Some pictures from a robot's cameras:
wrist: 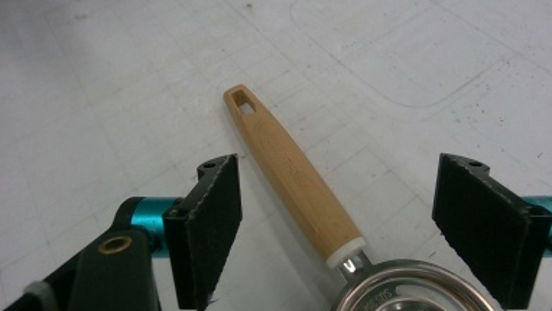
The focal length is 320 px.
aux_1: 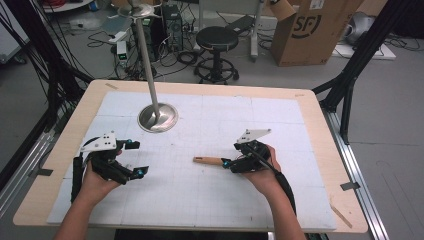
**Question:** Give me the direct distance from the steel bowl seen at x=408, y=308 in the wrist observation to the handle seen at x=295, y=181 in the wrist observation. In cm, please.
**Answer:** Approx. 7.3 cm.

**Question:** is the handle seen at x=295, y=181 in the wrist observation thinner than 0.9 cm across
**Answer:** Nope.

